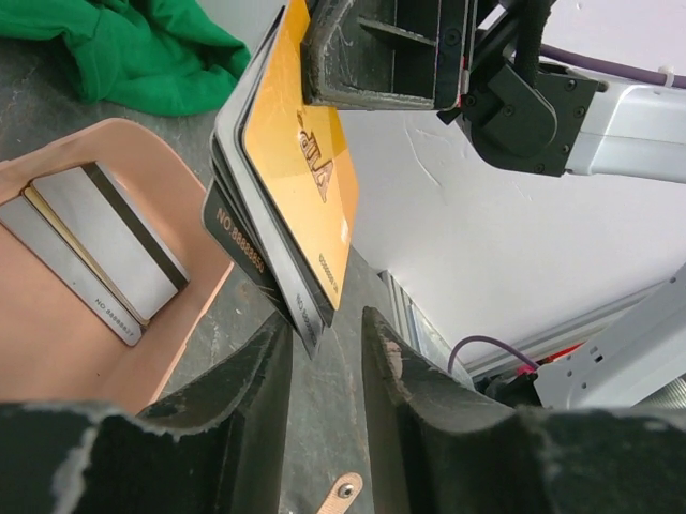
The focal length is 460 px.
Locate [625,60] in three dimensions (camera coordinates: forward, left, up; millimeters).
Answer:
(551, -333, 232)

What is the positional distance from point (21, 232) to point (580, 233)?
70.0cm

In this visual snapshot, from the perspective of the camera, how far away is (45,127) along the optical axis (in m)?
0.25

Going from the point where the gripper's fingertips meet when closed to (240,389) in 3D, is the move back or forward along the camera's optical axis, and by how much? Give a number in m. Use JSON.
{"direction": "back", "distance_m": 0.067}

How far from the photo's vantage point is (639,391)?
15.53 inches

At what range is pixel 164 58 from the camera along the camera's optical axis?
0.39m

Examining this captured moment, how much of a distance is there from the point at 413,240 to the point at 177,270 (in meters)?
0.47

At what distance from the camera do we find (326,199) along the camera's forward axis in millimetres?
144

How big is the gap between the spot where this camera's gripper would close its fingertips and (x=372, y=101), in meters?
0.07

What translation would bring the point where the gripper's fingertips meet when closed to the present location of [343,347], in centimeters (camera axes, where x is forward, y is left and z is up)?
(30.3, -0.6, -6.9)

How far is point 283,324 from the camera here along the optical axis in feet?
0.41

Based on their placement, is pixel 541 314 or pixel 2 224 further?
pixel 541 314

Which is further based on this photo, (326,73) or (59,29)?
(59,29)

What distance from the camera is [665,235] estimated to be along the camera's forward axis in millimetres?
694

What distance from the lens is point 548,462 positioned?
0.102ft

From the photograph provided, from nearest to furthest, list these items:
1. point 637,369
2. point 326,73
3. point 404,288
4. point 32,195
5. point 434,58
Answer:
1. point 326,73
2. point 434,58
3. point 32,195
4. point 637,369
5. point 404,288

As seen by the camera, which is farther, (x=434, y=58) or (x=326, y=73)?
(x=434, y=58)

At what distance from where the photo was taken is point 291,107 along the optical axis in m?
0.11

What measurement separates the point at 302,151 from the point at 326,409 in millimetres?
288

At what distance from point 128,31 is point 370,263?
1.531 ft

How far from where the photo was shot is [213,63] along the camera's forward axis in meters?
0.45

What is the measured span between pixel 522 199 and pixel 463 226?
8.8cm

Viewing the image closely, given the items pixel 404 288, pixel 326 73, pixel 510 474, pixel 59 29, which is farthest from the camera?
pixel 404 288

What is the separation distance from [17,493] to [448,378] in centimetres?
7.4

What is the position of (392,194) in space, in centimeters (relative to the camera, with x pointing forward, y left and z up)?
(64.1, -6.8, 8.6)

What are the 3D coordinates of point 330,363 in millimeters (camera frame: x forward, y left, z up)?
(411, 11, -95)

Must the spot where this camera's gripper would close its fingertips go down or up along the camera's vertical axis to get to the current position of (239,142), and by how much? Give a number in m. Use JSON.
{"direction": "up", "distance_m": 0.041}
